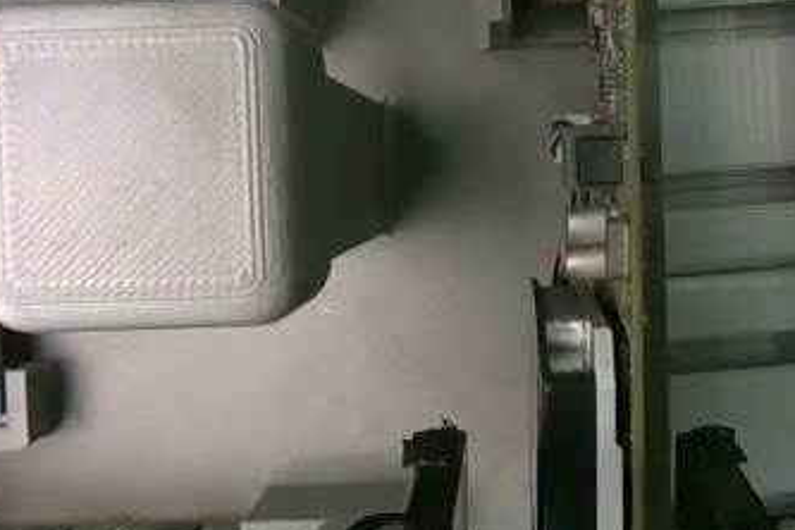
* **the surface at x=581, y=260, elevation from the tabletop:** 71 mm
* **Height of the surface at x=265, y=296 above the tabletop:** 142 mm
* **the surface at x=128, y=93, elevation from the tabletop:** 143 mm
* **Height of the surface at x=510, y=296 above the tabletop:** 0 mm
